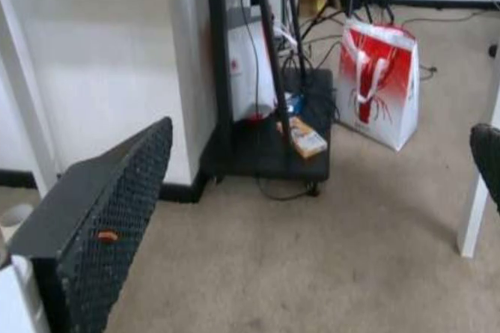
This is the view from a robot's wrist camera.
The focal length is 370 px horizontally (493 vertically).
> What would you say the width of the bag seen at x=379, y=75 is (metres)?
0.31m.
